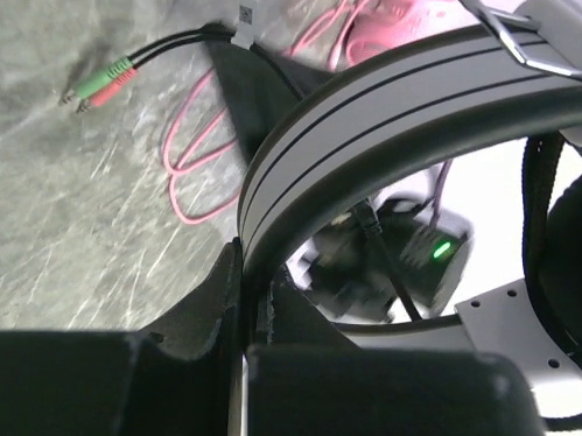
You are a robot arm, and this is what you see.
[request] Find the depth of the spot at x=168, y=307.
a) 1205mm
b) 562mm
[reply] b) 562mm
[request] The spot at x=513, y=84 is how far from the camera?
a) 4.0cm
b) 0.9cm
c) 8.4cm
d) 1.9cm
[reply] c) 8.4cm
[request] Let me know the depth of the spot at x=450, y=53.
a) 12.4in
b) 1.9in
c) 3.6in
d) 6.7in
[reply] c) 3.6in
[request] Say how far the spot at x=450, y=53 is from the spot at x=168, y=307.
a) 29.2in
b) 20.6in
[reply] b) 20.6in
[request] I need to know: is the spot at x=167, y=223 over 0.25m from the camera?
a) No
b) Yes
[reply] b) Yes
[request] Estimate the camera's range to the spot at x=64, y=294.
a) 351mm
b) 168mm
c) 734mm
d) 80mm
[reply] a) 351mm
